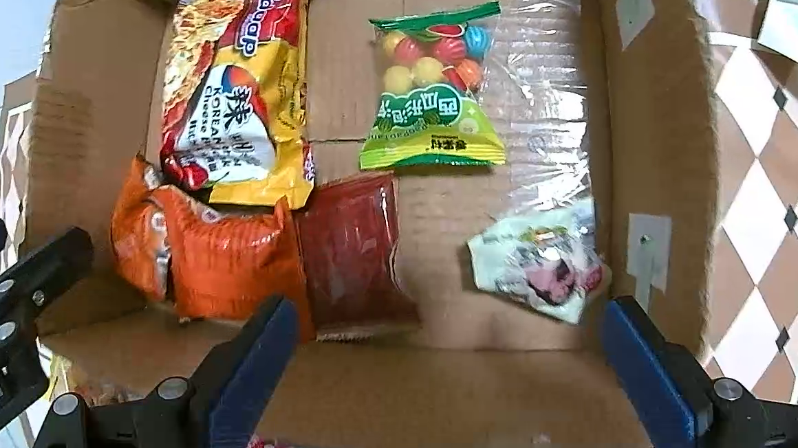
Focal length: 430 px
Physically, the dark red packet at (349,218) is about 8.8 centimeters in length.
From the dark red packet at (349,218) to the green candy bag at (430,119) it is 6.8 centimeters.
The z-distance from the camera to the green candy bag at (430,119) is 19.9 centimeters.
